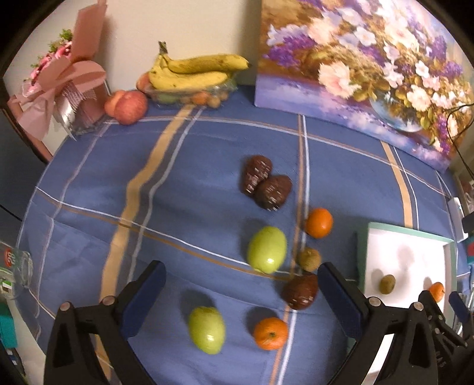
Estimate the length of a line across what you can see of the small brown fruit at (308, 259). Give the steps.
Real size ≈ 2.6 cm
Edges: (300, 268), (318, 251)
Size in the image = √((318 - 300)² + (268 - 251)²) = 25 px
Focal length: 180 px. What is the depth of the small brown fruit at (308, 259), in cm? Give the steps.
Distance = focal length · real size / size in the image = 180 · 2.6 / 25 = 18.7 cm
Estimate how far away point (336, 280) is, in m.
0.079
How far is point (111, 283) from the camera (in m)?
0.178
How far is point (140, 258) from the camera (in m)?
0.195
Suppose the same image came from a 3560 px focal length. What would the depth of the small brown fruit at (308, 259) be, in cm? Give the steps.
Distance = focal length · real size / size in the image = 3560 · 2.6 / 25 = 370.2 cm
